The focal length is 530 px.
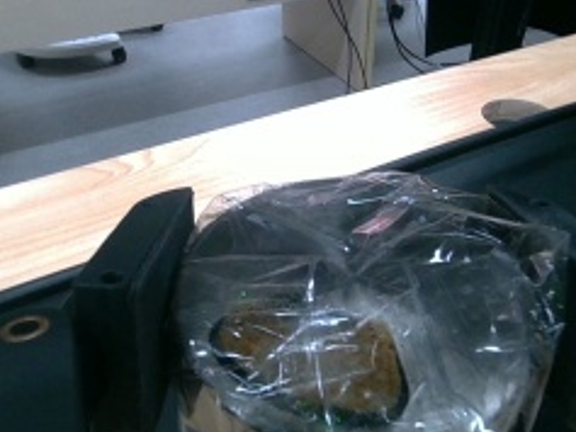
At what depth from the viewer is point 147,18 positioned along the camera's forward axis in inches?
59.55

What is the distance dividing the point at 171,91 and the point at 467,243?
1975mm

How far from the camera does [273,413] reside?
0.222 ft

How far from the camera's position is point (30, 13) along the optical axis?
137.4 cm

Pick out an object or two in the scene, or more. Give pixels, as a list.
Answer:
- small clear jar [351, 328]

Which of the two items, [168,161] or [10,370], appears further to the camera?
[168,161]

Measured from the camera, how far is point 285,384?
7.1cm

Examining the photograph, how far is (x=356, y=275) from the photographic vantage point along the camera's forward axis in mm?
84

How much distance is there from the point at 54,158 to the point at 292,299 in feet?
5.505

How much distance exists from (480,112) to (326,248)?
37.9 centimetres

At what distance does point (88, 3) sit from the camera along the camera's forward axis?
4.662 ft

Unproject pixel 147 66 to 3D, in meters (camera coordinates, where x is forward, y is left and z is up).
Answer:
(2.122, 0.574, 0.609)

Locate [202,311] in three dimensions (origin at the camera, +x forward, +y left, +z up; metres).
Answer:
(0.081, 0.013, -0.015)

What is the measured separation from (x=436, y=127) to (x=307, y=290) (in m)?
0.353

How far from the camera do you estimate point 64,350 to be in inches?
2.51

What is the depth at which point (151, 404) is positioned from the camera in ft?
0.257

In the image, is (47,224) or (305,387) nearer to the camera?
(305,387)

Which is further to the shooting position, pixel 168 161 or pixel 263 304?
pixel 168 161
